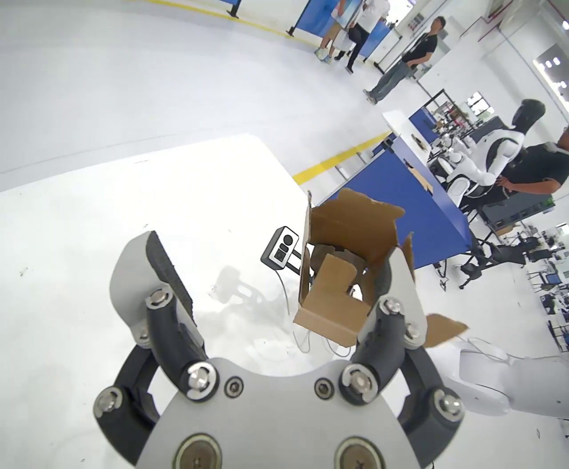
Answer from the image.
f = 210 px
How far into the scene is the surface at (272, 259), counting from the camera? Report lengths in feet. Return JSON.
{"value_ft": 1.0}

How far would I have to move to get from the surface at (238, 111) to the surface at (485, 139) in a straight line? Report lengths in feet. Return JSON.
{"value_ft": 7.0}

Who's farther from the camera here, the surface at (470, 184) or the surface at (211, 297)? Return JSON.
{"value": "surface at (470, 184)"}

